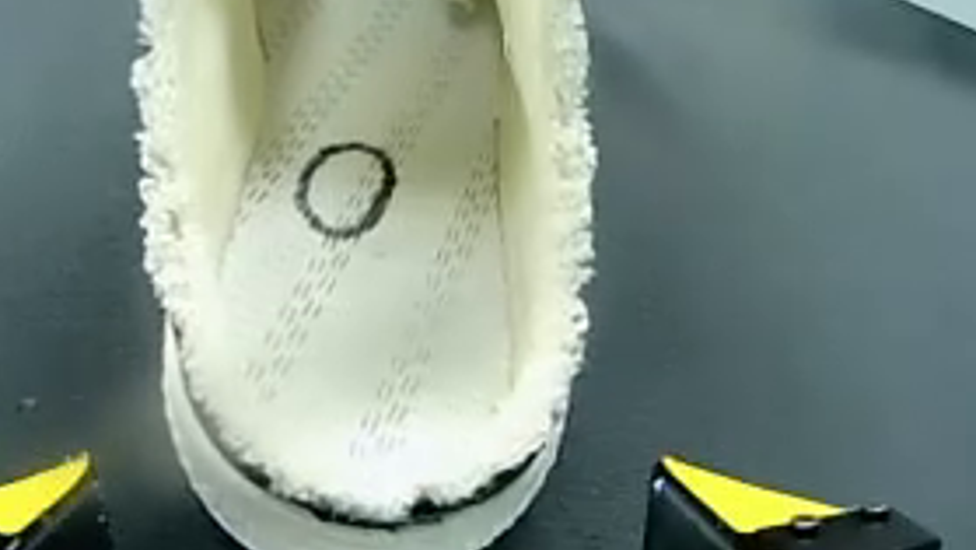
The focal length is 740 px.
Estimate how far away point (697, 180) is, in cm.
21.0
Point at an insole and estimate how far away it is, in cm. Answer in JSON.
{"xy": [365, 310], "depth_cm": 15.2}
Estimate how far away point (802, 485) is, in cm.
14.6
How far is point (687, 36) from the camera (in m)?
0.263
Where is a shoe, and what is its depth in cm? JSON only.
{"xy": [365, 145], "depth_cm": 18.6}
